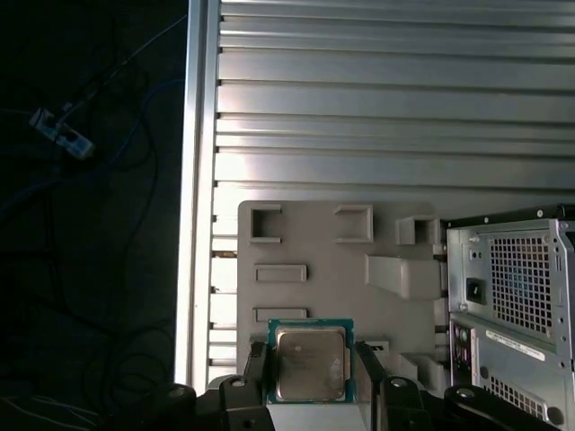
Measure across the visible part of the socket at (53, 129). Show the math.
True size ~ 23.9 cm
Edges: (34, 115), (90, 155)
Apparent size = sqrt((90 - 34)**2 + (155 - 115)**2) = 69 px
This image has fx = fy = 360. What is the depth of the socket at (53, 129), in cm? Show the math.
Distance from the camera = focal length * true size / apparent size = 360 * 23.9 / 69 = 124.7 cm
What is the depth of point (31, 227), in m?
1.211
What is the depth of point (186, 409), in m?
0.101
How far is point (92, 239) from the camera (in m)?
1.222
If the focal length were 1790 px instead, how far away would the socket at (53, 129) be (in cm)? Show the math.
Distance from the camera = focal length * true size / apparent size = 1790 * 23.9 / 69 = 620.0 cm
